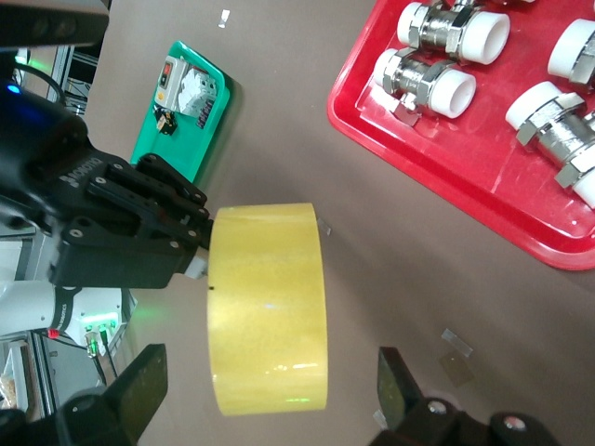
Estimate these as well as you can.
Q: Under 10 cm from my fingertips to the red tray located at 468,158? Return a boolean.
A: False
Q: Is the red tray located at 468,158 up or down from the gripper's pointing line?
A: Up
